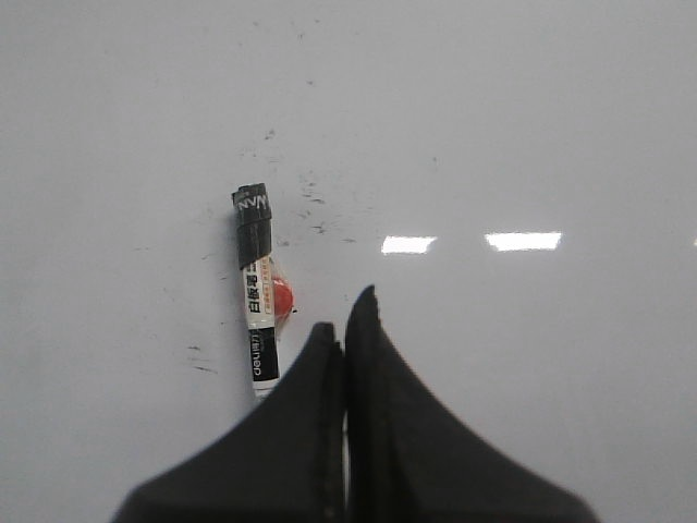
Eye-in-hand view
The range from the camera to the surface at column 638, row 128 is 330 millimetres.
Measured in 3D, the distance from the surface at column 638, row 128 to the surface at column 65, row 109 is 352 millimetres.
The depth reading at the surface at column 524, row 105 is 332 millimetres.
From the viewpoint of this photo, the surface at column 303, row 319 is 319 millimetres away.
